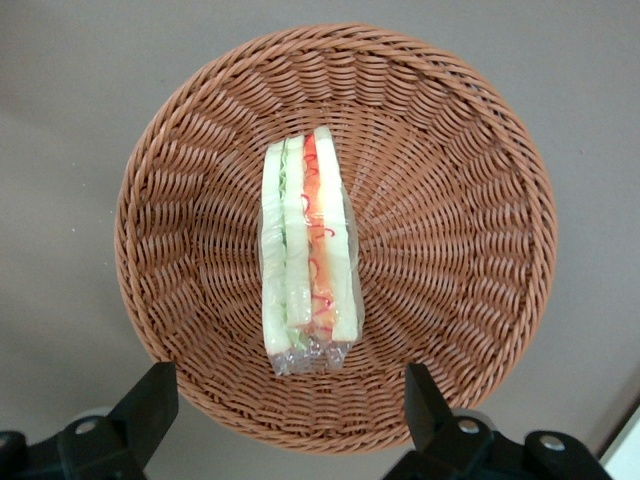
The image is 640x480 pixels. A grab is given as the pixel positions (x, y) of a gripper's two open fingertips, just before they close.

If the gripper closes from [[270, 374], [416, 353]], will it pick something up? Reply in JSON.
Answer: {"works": false, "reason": "off_balance"}

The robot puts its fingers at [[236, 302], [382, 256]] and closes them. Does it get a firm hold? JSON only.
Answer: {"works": true}

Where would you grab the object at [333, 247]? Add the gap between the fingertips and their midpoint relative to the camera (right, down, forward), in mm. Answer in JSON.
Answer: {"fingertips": [[235, 282], [382, 258]], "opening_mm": 82, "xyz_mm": [-8, 14, 212]}

